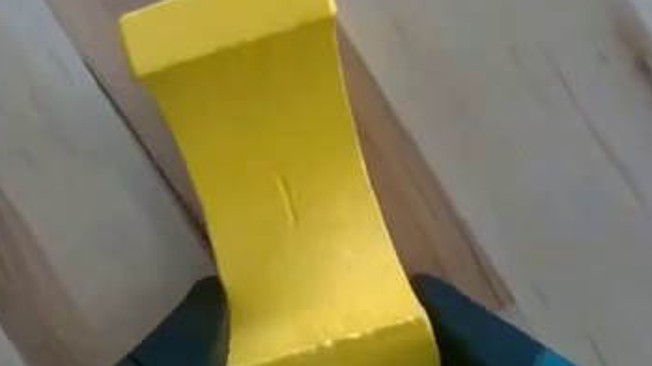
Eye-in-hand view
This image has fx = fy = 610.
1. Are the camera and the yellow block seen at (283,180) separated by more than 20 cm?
No
